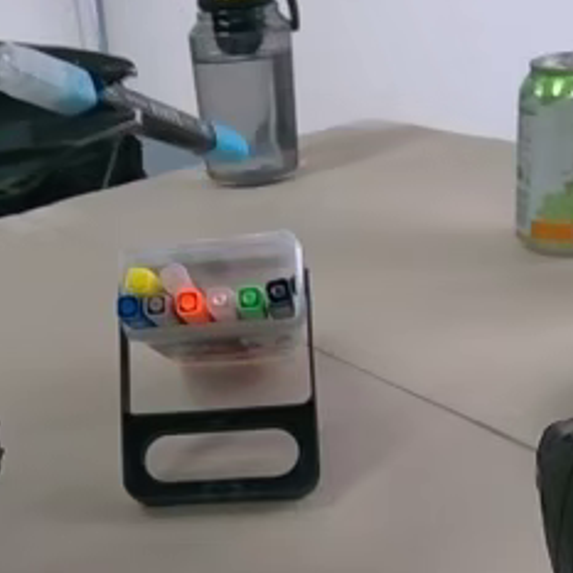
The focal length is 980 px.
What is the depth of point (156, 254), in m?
0.373
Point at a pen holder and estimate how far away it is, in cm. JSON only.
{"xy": [217, 306], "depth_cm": 36.1}
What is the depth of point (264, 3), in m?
0.736
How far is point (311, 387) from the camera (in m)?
0.386
